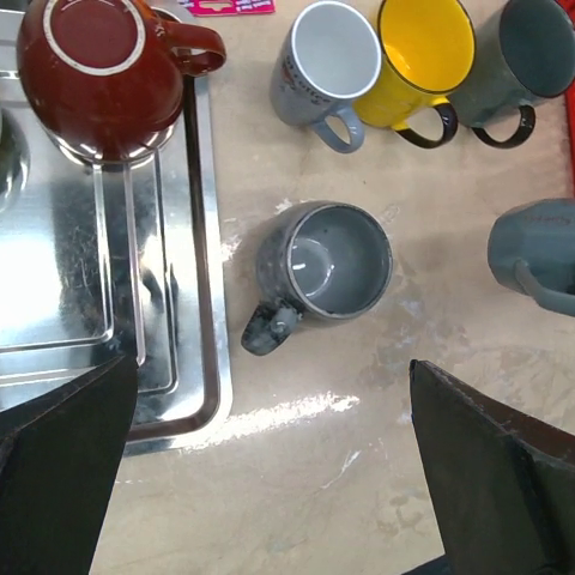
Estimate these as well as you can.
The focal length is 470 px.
Looking at the picture, would you say the red mug @ <104, 65> is left or right of the blue-grey mug @ <328, 62>?
Answer:
left
The dark grey mug @ <322, 262>: which way does the red mug @ <104, 65> have to move to get there, right or left?
Answer:
right
Relative to the photo, should the red mug @ <104, 65> be pushed down or up so it arrives at the dark grey mug @ <322, 262>?
Answer:
down
which direction in depth does the red mug @ <104, 65> travel to get to the dark grey mug @ <322, 262>: farther from the camera or closer to it?
Answer:
farther
Looking at this image, if the gripper moves 0.1 meters forward, will the fingertips travel beyond the blue-grey mug @ <328, 62>?
Answer:
no
Which is it in the photo: is the blue-grey mug @ <328, 62> up or down from the dark grey mug @ <322, 262>?
Answer:
up
